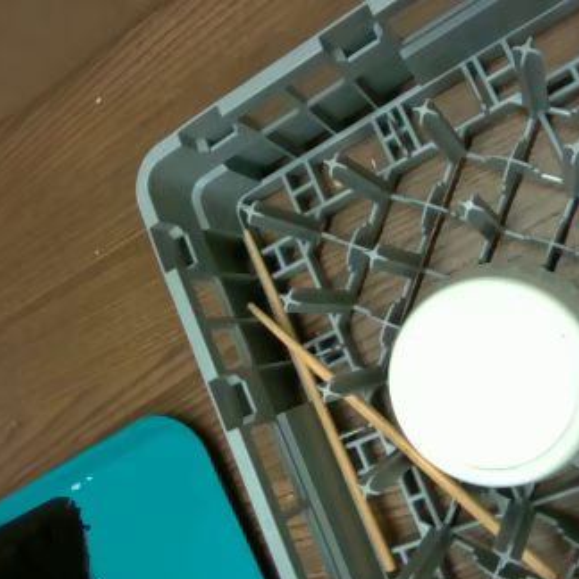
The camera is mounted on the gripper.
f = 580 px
### How much more must the gripper move forward for its fingers to be level with the grey dish rack at (x=478, y=131)? Report lengths in millimeters.
303

### Would lining up on the grey dish rack at (x=478, y=131) mean heading right? (yes/no)
yes

### Before grasping, in my camera's picture, do I need to go up or down to point straight at the grey dish rack at (x=478, y=131)?
up

